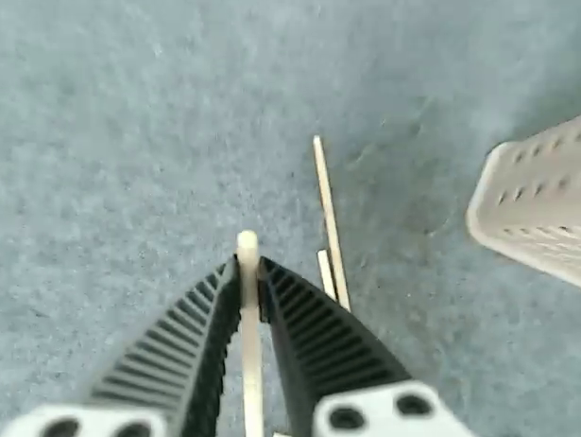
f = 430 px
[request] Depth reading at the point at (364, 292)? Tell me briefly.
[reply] From the viewpoint of this photo, the point at (364, 292) is 26.3 cm away.
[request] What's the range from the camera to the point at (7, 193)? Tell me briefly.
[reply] The camera sees the point at (7, 193) at a depth of 26.8 cm.
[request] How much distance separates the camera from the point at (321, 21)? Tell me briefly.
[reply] The distance from the camera to the point at (321, 21) is 27.9 cm.
